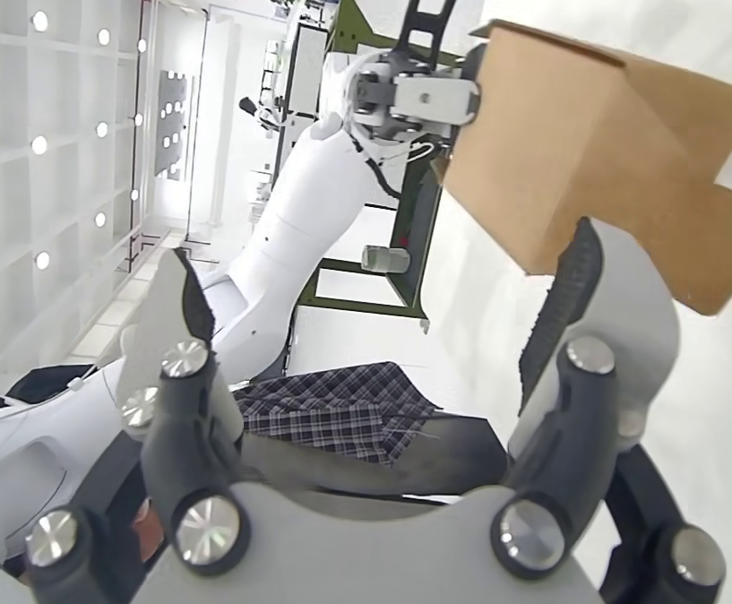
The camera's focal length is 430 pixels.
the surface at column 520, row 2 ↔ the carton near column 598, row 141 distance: 0.429 m
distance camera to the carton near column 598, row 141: 0.141 m
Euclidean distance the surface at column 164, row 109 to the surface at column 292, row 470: 7.182 m
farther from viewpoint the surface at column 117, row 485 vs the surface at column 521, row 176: the surface at column 521, row 176
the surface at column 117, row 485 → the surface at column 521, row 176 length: 0.164 m
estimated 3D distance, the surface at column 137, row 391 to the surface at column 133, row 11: 8.096 m
